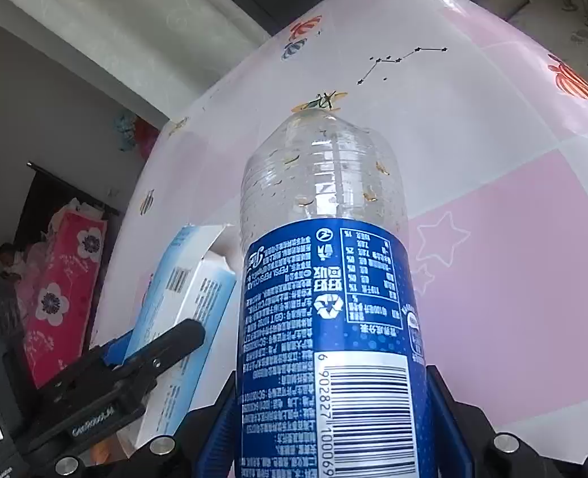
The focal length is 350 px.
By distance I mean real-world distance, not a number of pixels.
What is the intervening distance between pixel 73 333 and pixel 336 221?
2.201m

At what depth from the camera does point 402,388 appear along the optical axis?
0.081m

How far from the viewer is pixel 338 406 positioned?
7.6 centimetres

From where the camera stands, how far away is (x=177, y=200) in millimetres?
405

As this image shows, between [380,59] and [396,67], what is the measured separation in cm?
3.0

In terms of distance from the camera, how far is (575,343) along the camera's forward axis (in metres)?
0.084

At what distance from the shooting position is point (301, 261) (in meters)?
0.100

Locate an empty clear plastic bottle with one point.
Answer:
(329,349)

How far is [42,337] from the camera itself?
1.575 metres

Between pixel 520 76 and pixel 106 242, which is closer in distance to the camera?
pixel 520 76

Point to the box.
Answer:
[187, 302]

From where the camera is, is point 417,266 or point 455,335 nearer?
point 455,335

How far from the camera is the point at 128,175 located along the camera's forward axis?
6.947ft

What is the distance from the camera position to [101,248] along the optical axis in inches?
84.86

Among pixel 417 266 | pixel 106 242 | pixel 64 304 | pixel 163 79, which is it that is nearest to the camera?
pixel 417 266

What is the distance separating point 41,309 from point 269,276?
2.169 meters

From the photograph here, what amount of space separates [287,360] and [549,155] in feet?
0.458

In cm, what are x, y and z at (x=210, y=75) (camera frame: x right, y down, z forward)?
(-24.3, -47.0, 90.0)

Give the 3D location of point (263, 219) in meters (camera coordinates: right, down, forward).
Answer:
(-0.011, -0.007, 0.120)
